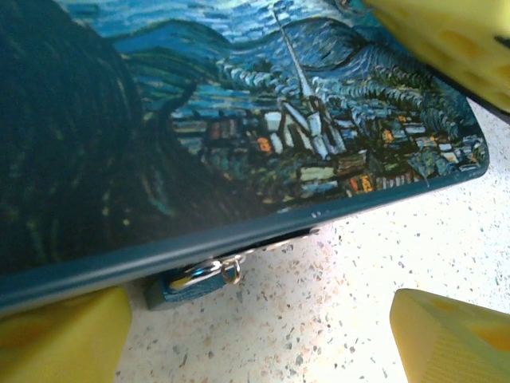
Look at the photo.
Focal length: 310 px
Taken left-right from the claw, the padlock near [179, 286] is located 2 cm left.
